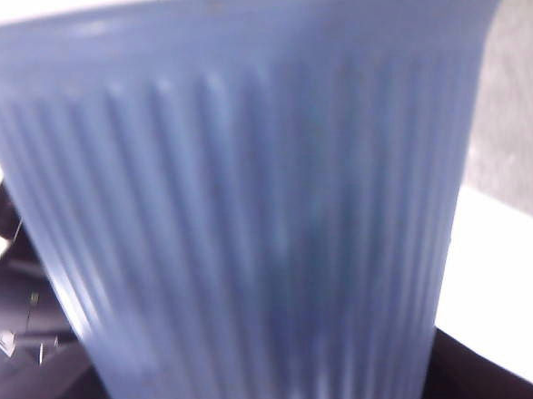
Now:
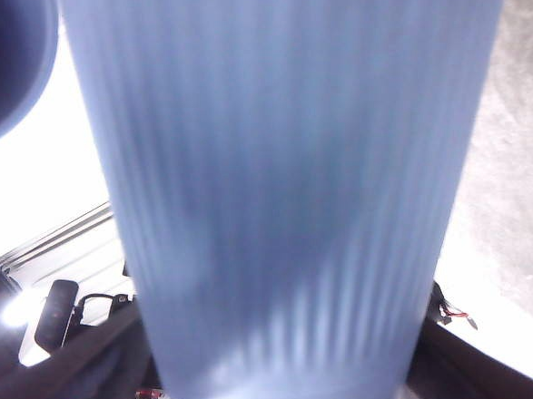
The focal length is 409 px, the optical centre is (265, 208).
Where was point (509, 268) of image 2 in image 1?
[490, 153]
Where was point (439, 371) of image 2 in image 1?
on the gripper
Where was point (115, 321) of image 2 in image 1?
on the gripper
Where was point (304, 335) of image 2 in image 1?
out of view
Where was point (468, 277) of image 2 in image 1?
hidden
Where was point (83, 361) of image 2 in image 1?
on the gripper
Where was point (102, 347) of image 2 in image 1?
on the gripper
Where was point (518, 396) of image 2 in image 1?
on the gripper
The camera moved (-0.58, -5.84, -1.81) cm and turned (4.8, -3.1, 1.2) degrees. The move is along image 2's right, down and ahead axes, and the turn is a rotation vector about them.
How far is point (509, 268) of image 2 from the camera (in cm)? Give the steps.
Same point in image 1: (490, 153)
Lens distortion: small
With the camera's turn undone = (490, 153) rotated by (-4.8, 3.1, -1.2) degrees = (517, 181)
Disparity in y = 181 - 268 = -87 px
Pixels from centre = 181 - 208 = -27 px
Depth = (focal length * move down - pixels from centre * move ahead) / disparity = (409 * (-5.84) - (-27) * (-1.81)) / (-87) = (-2388.56 - 48.87) / (-87) = -2437.43 / (-87) = 28.0 cm
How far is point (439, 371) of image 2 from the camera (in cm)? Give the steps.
Same point in image 1: it moves with the camera, so can't triangulate
Estimated depth ≈ 9.5 cm
